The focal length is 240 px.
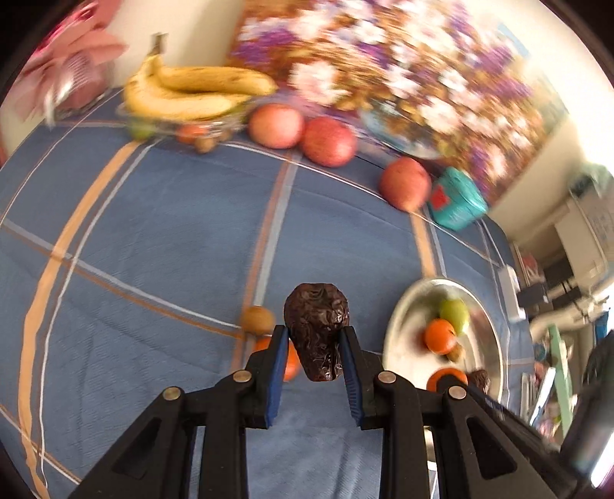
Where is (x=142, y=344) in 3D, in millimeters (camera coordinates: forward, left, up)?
(149, 137, -61)

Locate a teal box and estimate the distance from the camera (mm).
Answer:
(457, 202), 316 mm

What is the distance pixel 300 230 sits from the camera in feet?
0.814

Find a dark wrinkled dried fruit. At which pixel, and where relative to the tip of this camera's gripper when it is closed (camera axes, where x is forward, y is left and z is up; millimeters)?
(317,330), offset (-16, -4, 4)

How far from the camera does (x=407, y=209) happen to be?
0.321 meters

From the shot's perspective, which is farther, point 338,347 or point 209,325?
point 209,325

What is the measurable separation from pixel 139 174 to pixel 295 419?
1.005 feet

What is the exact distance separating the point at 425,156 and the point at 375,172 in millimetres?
99

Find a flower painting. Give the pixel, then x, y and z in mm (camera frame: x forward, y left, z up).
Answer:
(384, 76), at (247, -108, 282)

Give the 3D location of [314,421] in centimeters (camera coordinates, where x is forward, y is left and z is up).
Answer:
(17.2, -0.3, -13.1)

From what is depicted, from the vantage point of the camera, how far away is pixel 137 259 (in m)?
0.175

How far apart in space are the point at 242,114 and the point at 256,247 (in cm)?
17.2

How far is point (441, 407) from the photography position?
0.064 meters

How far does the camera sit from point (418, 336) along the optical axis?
248 mm

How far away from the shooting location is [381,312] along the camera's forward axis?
24.2 cm

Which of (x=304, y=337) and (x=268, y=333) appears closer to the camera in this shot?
(x=304, y=337)

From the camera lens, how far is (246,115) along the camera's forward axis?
0.863 ft

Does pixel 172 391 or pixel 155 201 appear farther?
pixel 155 201

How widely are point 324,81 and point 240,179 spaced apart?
7.87 inches

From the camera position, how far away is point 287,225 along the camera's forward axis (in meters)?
0.245
